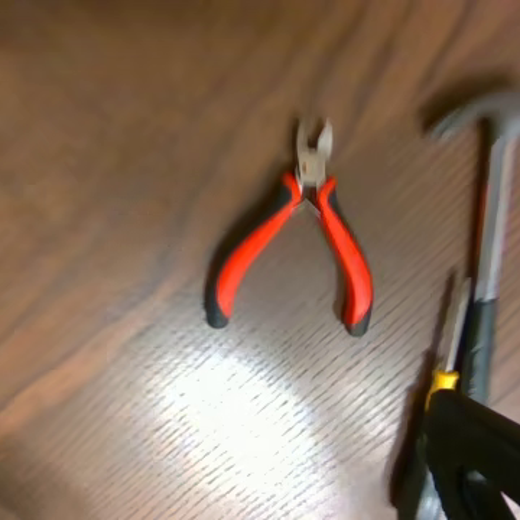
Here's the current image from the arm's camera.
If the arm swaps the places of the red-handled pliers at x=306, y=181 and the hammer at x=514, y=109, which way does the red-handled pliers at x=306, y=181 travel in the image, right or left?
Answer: right
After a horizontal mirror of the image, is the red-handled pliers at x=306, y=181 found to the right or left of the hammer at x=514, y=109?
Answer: right
